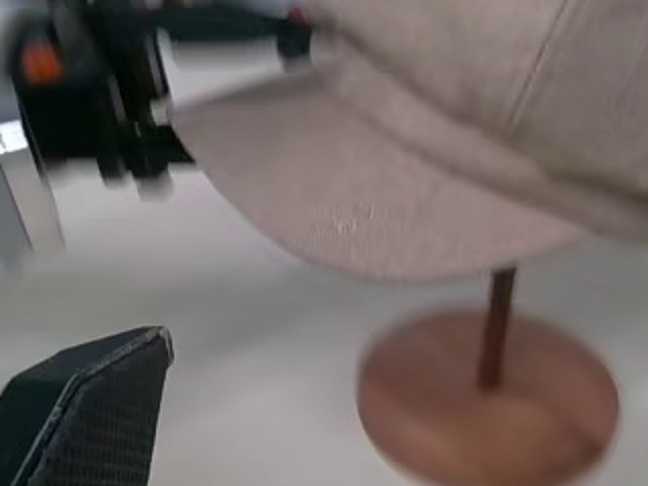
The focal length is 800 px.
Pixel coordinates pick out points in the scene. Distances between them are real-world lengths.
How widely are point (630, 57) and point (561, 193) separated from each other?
0.048 m

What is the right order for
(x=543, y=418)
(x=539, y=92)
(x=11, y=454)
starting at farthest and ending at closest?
(x=543, y=418)
(x=539, y=92)
(x=11, y=454)

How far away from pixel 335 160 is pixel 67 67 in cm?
10.4

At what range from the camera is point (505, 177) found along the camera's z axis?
27.0cm

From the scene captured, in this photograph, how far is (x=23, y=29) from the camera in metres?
0.295

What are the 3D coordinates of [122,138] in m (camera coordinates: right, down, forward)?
(-0.079, -0.041, 0.317)

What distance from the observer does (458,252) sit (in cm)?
26.7

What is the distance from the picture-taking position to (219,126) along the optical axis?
0.304m

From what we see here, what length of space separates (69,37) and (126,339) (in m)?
0.235

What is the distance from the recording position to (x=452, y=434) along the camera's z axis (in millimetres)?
396

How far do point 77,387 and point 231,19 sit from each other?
0.837ft

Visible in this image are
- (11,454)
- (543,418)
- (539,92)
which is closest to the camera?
(11,454)

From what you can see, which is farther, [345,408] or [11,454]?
[345,408]

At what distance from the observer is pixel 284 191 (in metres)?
0.290

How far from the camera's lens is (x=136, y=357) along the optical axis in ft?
0.298

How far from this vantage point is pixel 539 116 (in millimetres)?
249

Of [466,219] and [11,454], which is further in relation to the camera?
[466,219]

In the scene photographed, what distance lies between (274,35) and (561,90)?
116 millimetres

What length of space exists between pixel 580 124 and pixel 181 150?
0.156 metres

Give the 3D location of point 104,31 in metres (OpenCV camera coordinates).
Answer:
(-0.081, -0.078, 0.301)

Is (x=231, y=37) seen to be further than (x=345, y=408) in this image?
No

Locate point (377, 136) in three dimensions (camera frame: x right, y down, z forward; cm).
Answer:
(2.0, -3.9, 30.2)

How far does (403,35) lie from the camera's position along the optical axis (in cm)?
27.7
